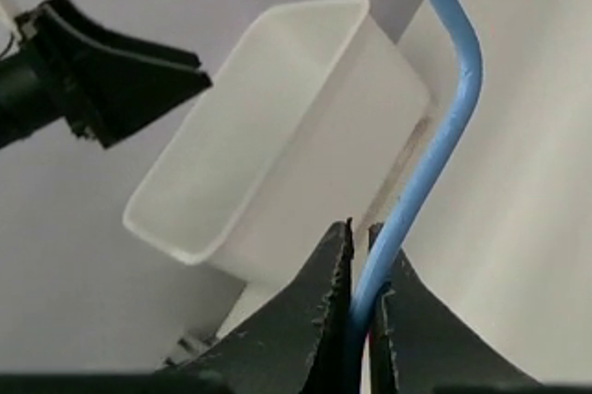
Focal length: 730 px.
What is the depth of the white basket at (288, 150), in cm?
76.3
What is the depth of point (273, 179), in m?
0.727
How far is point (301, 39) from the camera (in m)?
0.985
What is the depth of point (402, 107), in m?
0.844
